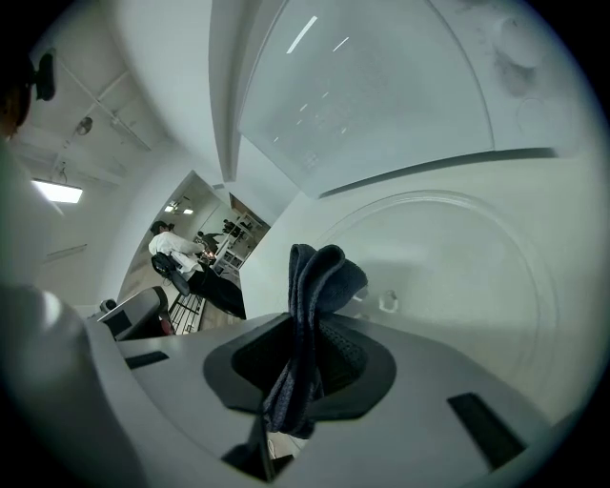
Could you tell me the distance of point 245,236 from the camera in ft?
16.85

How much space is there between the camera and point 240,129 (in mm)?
256

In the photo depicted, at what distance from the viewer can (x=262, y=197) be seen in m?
2.16

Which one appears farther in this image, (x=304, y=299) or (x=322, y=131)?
(x=322, y=131)

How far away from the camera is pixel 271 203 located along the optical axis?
218.6 centimetres

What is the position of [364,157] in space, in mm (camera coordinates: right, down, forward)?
(87, -122, 185)

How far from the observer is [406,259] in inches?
4.48

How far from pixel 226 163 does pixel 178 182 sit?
1.24 metres

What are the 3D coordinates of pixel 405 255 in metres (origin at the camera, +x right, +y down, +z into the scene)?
(0.093, 0.014, 0.117)

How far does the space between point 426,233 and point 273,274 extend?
0.27 meters

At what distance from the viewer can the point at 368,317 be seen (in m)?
0.11

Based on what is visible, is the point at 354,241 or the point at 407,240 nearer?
the point at 407,240

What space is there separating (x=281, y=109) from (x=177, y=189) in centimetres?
301.6

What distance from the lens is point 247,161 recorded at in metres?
1.39

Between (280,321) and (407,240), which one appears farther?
(407,240)

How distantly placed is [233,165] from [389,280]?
2.17 meters

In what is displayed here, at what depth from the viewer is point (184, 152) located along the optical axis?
1889 millimetres
